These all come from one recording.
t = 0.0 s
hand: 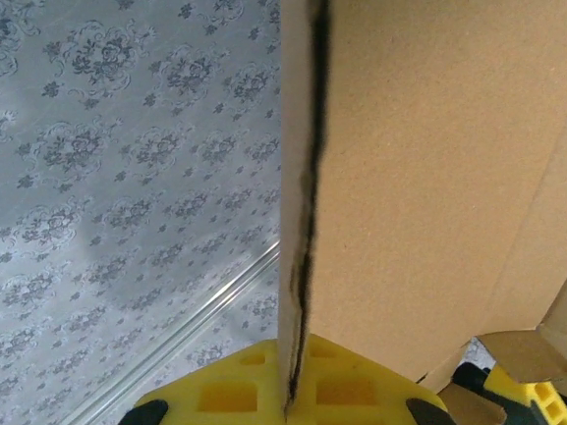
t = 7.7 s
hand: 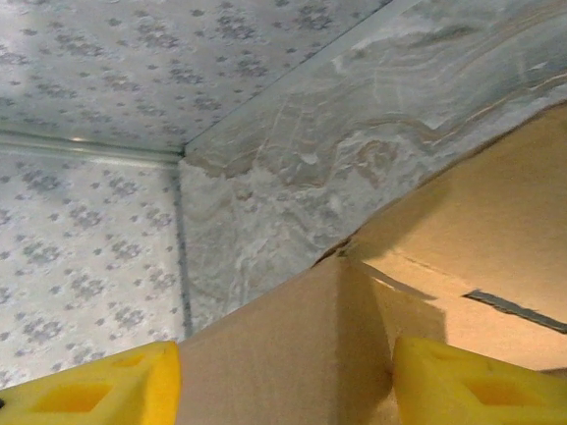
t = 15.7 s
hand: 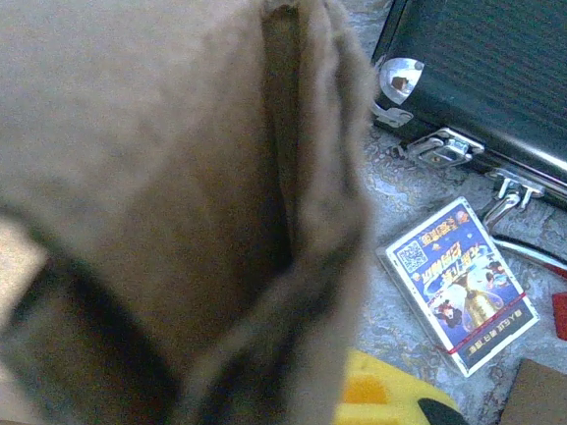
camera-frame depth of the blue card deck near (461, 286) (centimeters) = 22.2
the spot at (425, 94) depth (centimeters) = 17.9
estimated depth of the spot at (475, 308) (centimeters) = 22.2
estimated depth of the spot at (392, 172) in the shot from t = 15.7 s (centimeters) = 24.0
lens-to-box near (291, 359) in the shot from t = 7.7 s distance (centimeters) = 10.2
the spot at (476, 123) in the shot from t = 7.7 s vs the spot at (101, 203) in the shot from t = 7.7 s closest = spot at (476, 123) in the shot from t = 7.7 s
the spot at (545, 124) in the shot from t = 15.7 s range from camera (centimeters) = 18.4
